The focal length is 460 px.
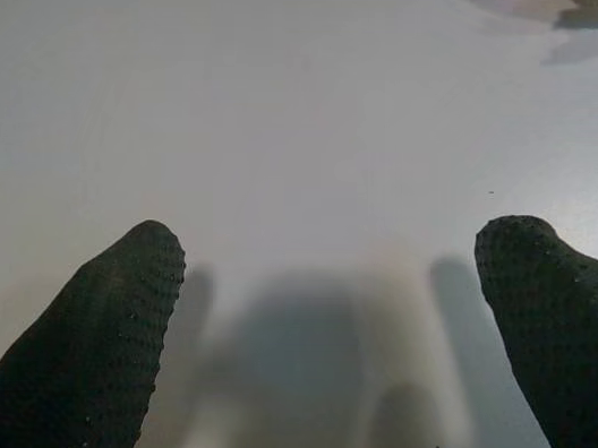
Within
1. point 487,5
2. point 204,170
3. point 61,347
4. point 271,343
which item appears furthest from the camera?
point 487,5

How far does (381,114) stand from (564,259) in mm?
119

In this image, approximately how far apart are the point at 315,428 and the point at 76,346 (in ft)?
0.228

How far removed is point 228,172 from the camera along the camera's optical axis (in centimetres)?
17.1

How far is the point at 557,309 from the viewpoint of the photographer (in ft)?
0.242

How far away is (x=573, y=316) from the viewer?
70 millimetres

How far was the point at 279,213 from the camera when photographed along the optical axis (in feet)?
0.510

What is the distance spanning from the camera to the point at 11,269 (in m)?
0.152

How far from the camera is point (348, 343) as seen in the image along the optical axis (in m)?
0.124

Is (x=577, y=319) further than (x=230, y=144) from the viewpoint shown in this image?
No

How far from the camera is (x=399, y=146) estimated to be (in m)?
0.171

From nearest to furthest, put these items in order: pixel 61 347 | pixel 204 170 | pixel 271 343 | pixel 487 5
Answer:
pixel 61 347, pixel 271 343, pixel 204 170, pixel 487 5

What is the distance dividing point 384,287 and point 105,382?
8.5 centimetres

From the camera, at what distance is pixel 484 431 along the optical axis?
107mm

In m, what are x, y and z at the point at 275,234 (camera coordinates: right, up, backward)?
(-0.008, -0.003, -0.150)

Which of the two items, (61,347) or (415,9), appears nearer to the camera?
(61,347)

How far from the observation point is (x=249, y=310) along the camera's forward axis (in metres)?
0.134

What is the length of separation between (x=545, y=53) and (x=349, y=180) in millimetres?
115

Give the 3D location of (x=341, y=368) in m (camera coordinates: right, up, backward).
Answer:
(0.011, -0.037, -0.120)

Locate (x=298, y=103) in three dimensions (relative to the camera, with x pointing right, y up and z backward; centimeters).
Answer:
(0.0, 5.1, -19.3)

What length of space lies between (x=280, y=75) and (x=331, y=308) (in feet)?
0.398

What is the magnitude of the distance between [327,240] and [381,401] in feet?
0.167

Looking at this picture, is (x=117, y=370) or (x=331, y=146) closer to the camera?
(x=117, y=370)
